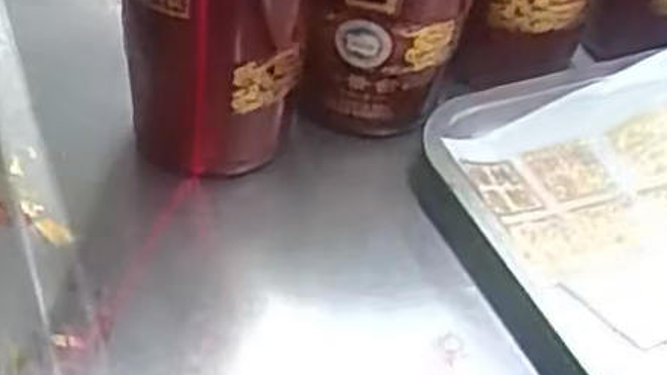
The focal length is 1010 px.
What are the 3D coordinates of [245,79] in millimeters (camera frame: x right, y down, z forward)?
(-37, -46, 426)

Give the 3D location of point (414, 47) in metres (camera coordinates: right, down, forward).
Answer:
(0.036, -0.064, 0.470)

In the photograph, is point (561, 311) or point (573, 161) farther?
point (573, 161)

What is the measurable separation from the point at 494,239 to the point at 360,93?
98 mm

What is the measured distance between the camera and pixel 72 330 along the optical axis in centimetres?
39.4

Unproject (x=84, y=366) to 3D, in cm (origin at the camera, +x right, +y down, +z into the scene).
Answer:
(-9.5, 6.9, 38.3)

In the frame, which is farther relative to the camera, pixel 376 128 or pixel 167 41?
pixel 376 128

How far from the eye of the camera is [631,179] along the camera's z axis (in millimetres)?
499

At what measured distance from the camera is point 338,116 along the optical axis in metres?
0.496

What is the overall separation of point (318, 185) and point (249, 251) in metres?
0.059

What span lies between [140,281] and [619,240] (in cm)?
21.1

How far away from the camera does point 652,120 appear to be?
1.700 feet

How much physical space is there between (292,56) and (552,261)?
140 mm

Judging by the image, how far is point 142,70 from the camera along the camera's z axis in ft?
1.455

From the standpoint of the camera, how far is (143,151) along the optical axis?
1.561 feet

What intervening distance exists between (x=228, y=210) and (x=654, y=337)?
0.592ft

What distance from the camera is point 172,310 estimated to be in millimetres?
411

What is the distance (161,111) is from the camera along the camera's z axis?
45.7cm

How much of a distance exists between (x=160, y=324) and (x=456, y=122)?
174mm

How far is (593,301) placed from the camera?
1.440 feet

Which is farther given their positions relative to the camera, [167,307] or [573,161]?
[573,161]
